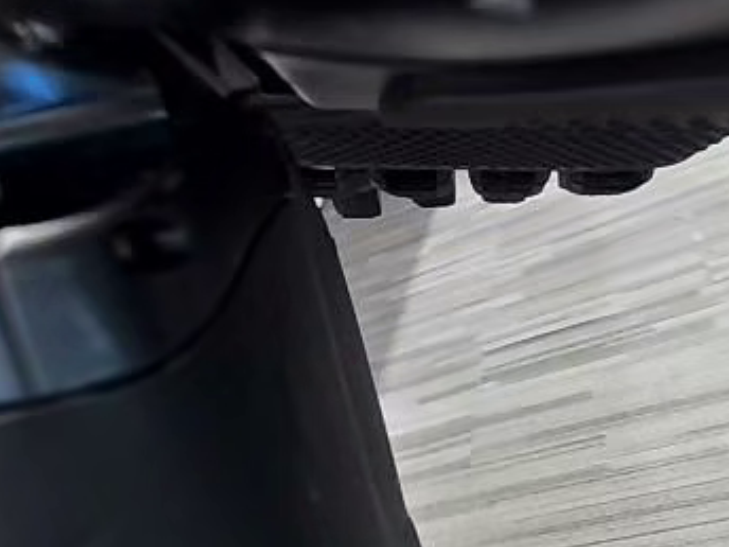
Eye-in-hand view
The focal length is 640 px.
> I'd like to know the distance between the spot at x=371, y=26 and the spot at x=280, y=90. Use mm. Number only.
13
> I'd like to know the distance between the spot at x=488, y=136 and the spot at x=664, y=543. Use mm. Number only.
899
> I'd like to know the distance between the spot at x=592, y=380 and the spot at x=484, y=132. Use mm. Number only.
1165
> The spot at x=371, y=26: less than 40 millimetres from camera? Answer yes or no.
No.
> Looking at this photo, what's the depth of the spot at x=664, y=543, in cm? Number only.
79.6
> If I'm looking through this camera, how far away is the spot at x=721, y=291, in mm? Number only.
1159
